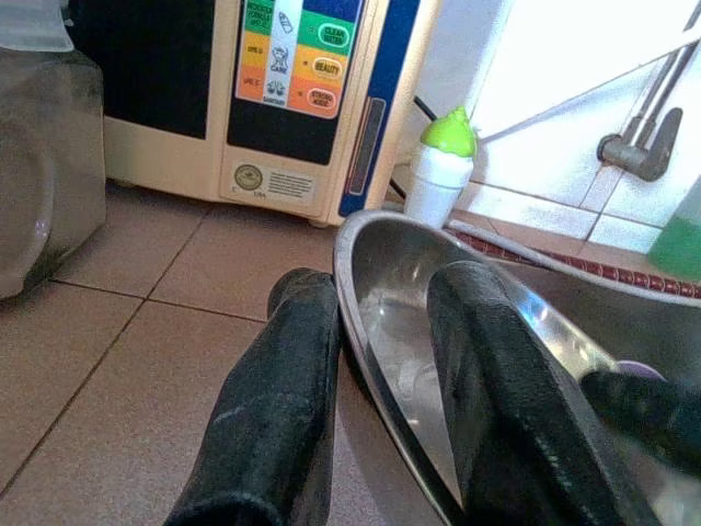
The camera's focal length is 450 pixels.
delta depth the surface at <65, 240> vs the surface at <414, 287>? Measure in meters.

0.06 meters

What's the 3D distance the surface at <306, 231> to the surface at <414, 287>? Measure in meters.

0.20 meters

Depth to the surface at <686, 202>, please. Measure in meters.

0.50 meters

